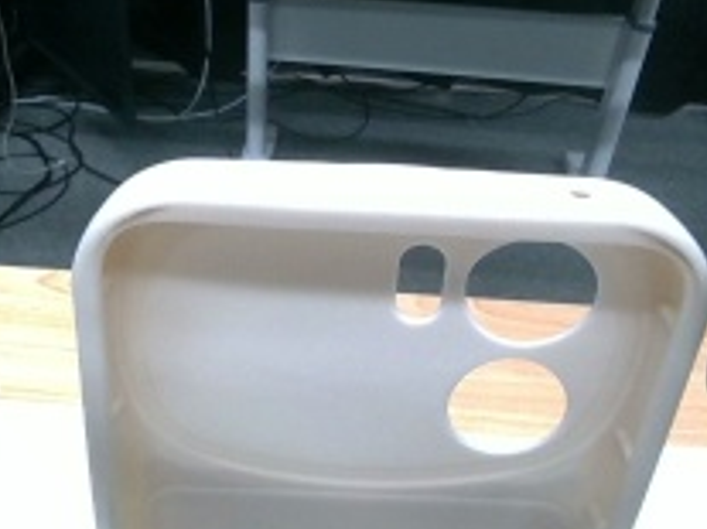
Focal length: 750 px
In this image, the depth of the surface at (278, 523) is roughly 0.10 m.
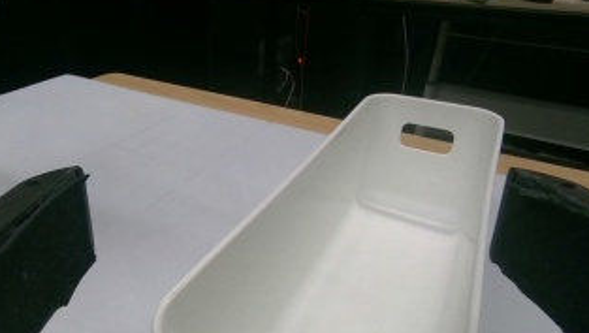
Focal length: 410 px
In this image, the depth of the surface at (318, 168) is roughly 0.25 m.
